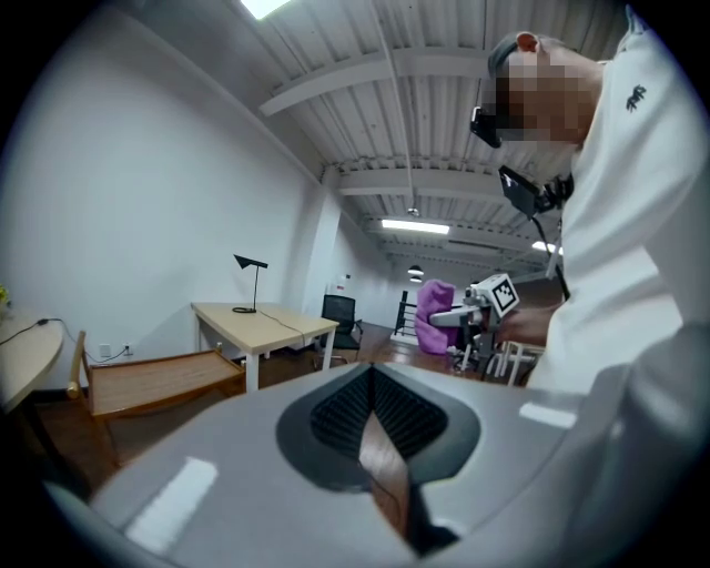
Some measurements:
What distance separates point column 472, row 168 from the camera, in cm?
Estimated at 176.8 cm.
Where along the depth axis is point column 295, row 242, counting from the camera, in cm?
I'd say 210.9 cm.
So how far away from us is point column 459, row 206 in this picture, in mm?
2790 mm.
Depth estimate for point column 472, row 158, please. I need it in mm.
Around 1582 mm.
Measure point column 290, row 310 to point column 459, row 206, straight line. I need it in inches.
About 132.6 in apart.
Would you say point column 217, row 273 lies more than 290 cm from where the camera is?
No
